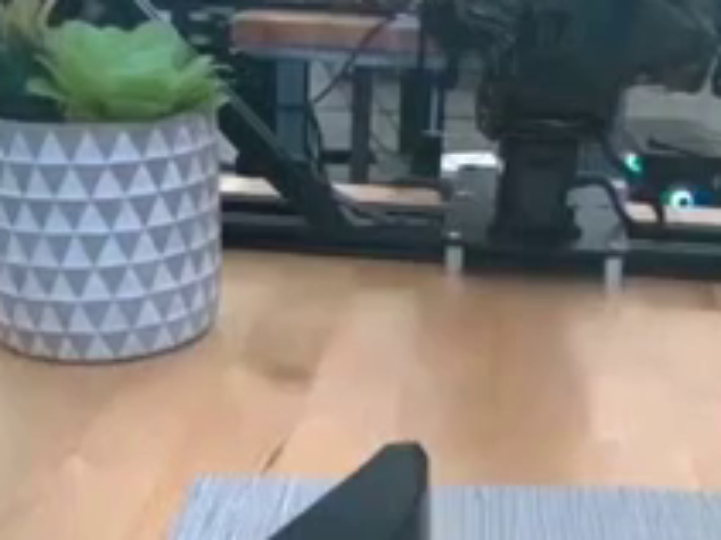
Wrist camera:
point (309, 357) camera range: 61 cm
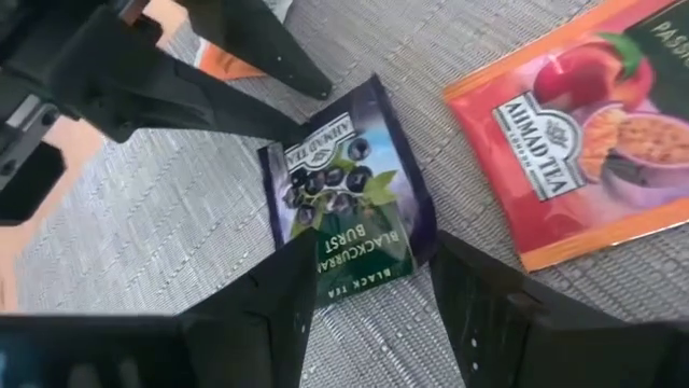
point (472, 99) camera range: 12 cm
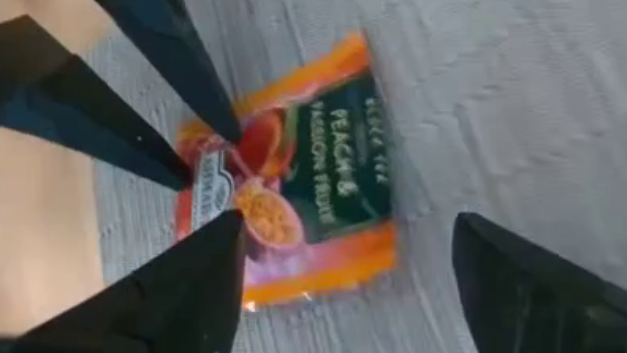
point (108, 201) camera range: 19 cm
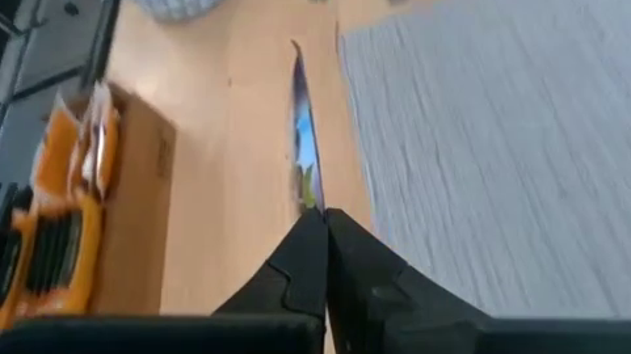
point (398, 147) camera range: 25 cm
